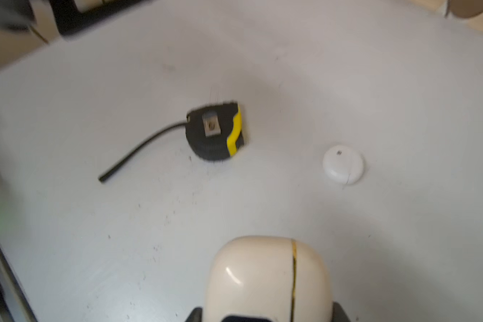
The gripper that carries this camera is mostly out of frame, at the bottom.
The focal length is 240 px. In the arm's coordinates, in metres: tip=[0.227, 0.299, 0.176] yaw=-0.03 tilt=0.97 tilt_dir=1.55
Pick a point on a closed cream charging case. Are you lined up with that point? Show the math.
Closed cream charging case: at (265, 270)
Spot straight below the gripper: (261, 319)
Offset right in the picture ≈ 0.001 m
Offset up in the picture ≈ 0.013 m
Picture right, in the arm's axes = (cos(yaw), sin(yaw)) = (cos(-0.03), sin(-0.03)) = (1.000, -0.030)
Picture up, in the arm's axes = (-sin(yaw), cos(yaw)) = (0.030, 1.000)
Move = offset right × picture right + offset up × picture up = 0.001 × (1.000, -0.030) + 0.013 × (0.030, 1.000) = (0.001, 0.013) m
Goal = tip + move = (0.227, 0.299) + (0.001, 0.013) = (0.228, 0.312) m
Distance to move = √(0.001² + 0.013²) = 0.013 m
Lined up (within 0.02 m)? 0.013 < 0.02, so yes
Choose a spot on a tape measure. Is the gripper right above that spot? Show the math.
Tape measure: at (216, 132)
Spot straight below the gripper: (261, 319)
Offset right in the picture ≈ -0.056 m
Offset up in the picture ≈ 0.188 m
Picture right, in the arm's axes = (cos(yaw), sin(yaw)) = (cos(-0.03), sin(-0.03)) = (1.000, -0.030)
Picture up, in the arm's axes = (-sin(yaw), cos(yaw)) = (0.030, 1.000)
Move = offset right × picture right + offset up × picture up = -0.056 × (1.000, -0.030) + 0.188 × (0.030, 1.000) = (-0.050, 0.190) m
Goal = tip + move = (0.227, 0.299) + (-0.050, 0.190) = (0.177, 0.489) m
Distance to move = √((-0.050)² + 0.190²) = 0.196 m
Lined up (within 0.02 m)? 0.196 ≥ 0.02, so no
